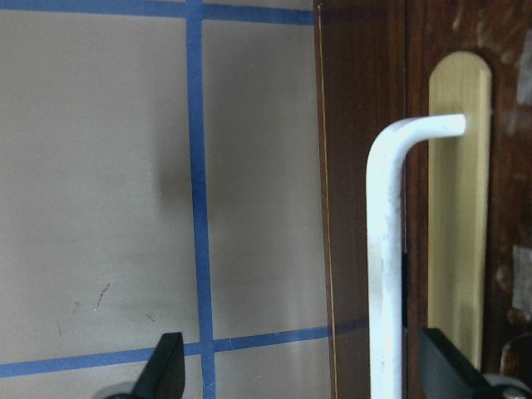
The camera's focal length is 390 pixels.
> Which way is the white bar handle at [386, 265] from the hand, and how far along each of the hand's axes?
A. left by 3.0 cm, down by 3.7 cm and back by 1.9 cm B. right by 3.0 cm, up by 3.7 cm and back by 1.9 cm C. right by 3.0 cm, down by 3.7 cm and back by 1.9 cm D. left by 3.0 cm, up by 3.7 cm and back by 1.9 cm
B. right by 3.0 cm, up by 3.7 cm and back by 1.9 cm
